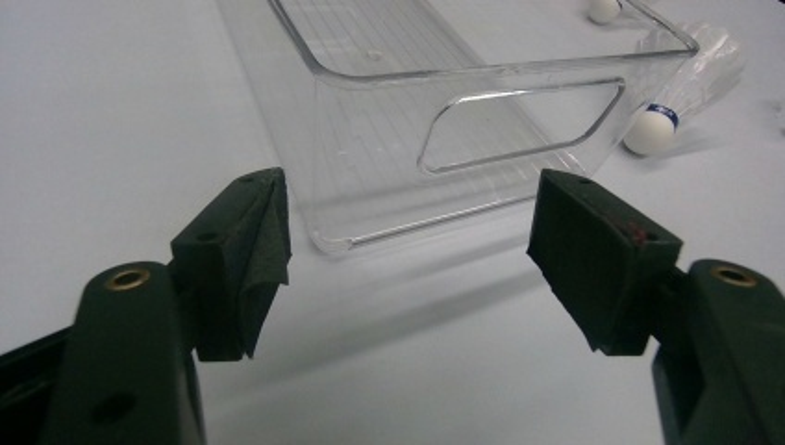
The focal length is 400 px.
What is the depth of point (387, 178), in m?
0.15
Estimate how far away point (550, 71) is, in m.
0.13
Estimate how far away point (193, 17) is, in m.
0.25
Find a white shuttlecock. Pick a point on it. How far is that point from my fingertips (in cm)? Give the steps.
Where the fingertips would meet: pixel (410, 205), depth ~ 10.8 cm
White shuttlecock: pixel (708, 76), depth ~ 23.2 cm
Ahead = object depth - fingertip depth = 23.2 - 10.8 = 12.4 cm
Right of the fingertips ~ 17.9 cm
Down from the fingertips ~ -8.1 cm
Total distance = sqrt(ahead**2 + right**2 + down**2) = sqrt(12.4**2 + 17.9**2 + (-8.1)**2) = 23.2 cm
